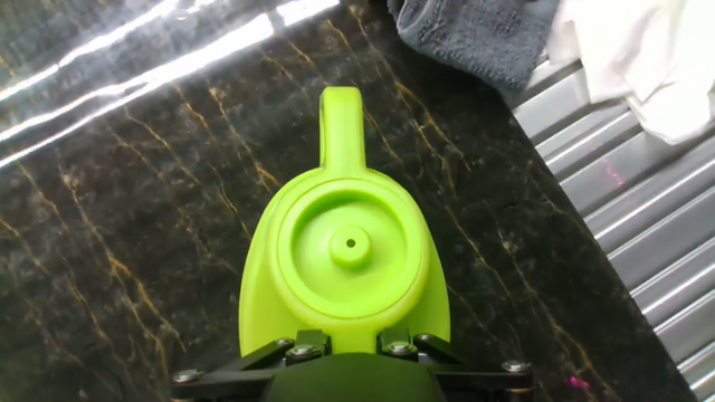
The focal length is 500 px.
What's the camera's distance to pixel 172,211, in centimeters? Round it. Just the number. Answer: 44
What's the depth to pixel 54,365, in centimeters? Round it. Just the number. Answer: 43
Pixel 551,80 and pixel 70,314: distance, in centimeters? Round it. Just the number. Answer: 47
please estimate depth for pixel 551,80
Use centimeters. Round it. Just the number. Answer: 47
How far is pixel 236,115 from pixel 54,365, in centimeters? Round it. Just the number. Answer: 26
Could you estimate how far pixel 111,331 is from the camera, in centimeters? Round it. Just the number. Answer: 43
